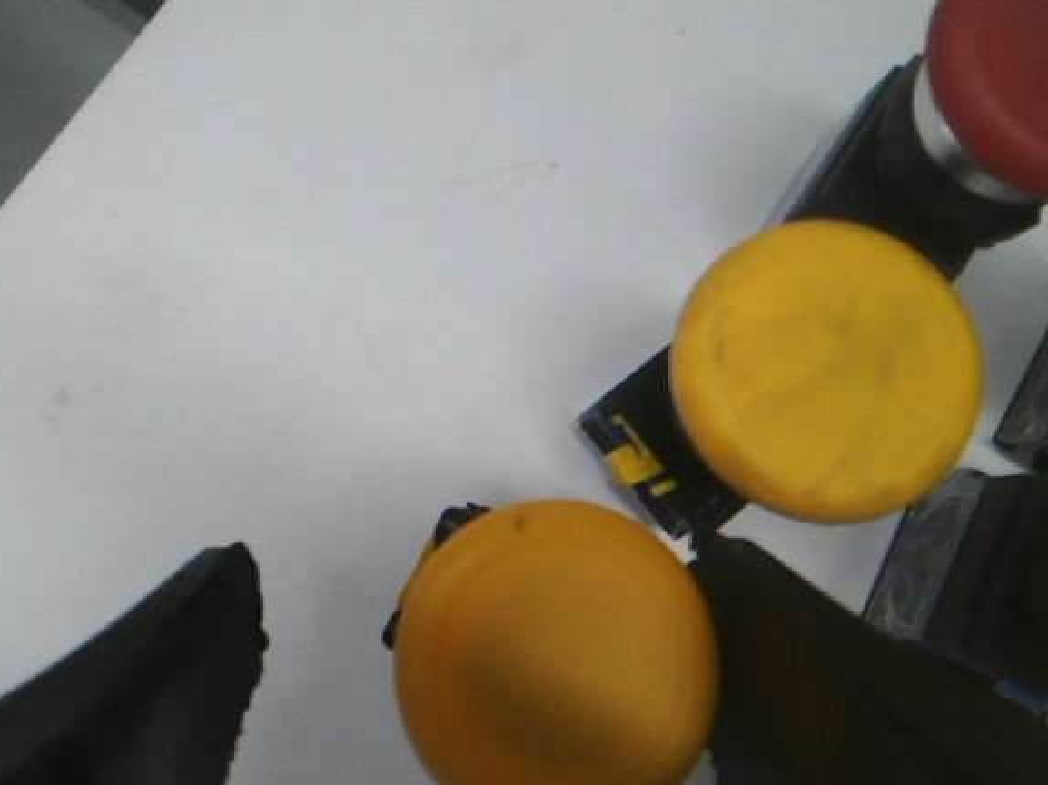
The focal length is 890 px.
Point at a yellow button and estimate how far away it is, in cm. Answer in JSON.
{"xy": [827, 364], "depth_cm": 10.9}
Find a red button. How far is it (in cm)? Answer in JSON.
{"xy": [985, 44], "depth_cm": 11.6}
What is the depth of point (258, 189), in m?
0.190
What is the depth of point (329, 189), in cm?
19.0
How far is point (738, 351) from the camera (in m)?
0.109
